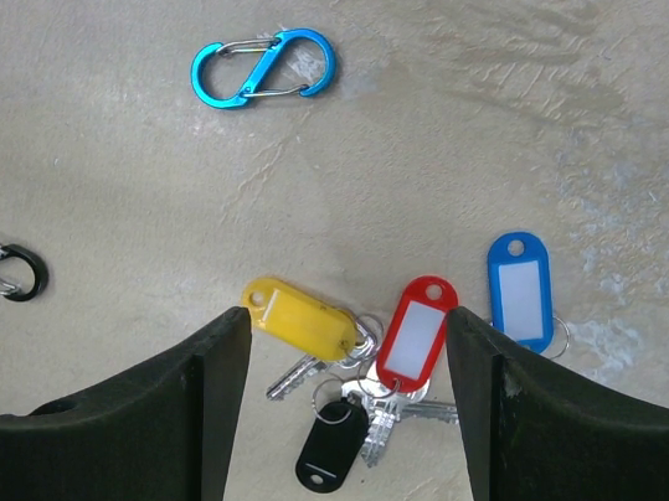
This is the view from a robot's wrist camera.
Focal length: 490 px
Q: After a horizontal flip of the picture, which one should I tell a viewer is the leftmost, the blue clip at <272, 48> or the red clip at <410, 352>?
A: the red clip
Q: To widen the gap between the red clip at <410, 352> and the blue clip at <272, 48> by nudging only the blue clip at <272, 48>, which side of the blue clip at <272, 48> do you touch, right or left, in the camera's view?
A: right
